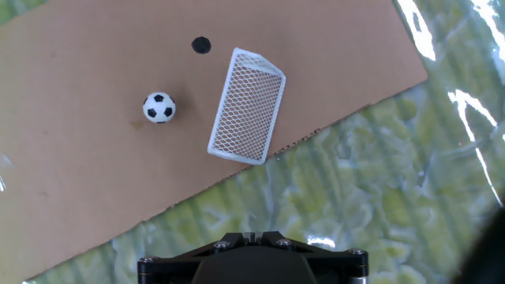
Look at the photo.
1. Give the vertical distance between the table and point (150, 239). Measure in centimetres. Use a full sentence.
Relative to the table, the height of point (150, 239) is 0.0 cm.
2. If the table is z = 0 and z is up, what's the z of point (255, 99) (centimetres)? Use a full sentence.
Point (255, 99) is 3.0 cm above the table.
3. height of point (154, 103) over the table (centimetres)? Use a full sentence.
Point (154, 103) is 4.3 cm above the table.
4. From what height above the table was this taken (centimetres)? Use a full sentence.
The lens's height over the table is 43.5 cm.
